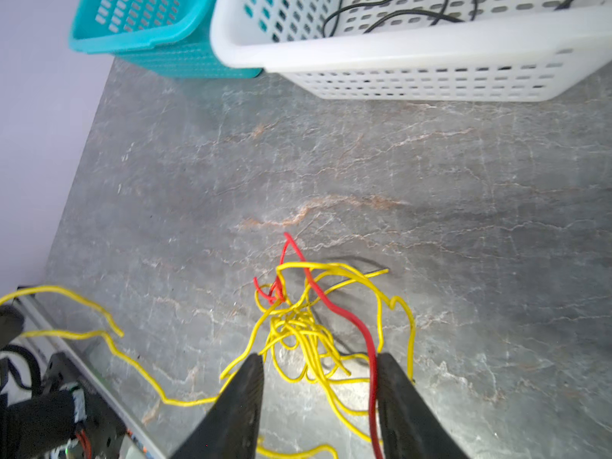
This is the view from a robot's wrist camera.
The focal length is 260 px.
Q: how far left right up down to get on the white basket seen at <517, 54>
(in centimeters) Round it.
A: Right by 8 cm, up by 10 cm.
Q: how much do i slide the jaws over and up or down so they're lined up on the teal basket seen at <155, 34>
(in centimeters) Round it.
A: Left by 14 cm, up by 12 cm.
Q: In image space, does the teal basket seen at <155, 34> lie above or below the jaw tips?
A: Above.
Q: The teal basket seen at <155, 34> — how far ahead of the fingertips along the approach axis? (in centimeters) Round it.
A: About 20 cm.
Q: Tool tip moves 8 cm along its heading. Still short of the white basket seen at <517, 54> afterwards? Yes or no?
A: No.
